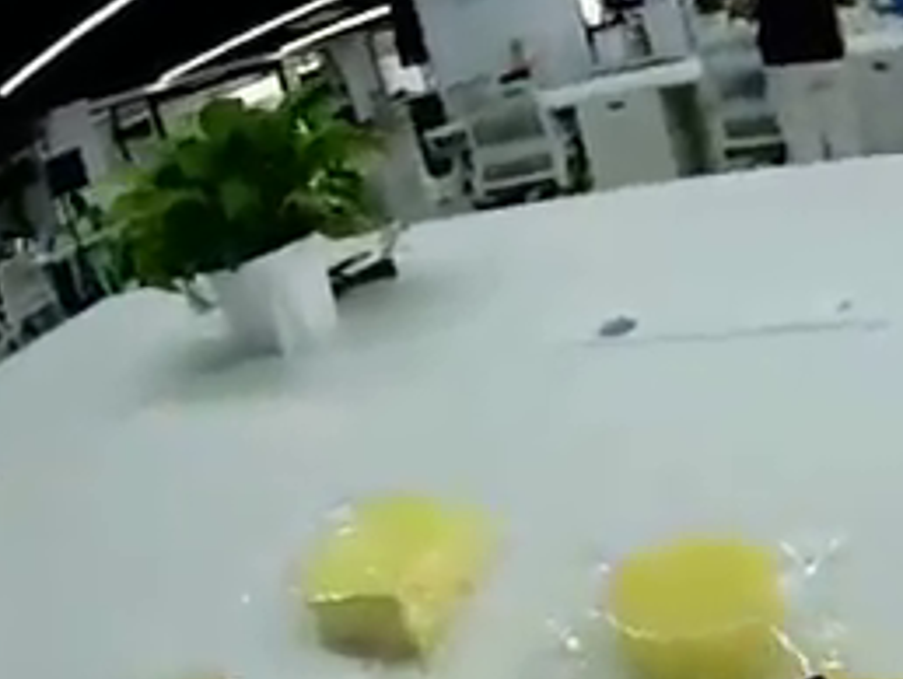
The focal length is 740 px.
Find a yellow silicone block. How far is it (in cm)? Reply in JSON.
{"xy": [397, 568], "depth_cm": 38.5}
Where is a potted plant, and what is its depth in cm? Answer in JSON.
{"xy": [225, 211], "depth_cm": 74.8}
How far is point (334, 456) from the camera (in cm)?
61.7
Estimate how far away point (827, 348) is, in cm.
55.4
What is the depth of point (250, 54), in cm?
558.4
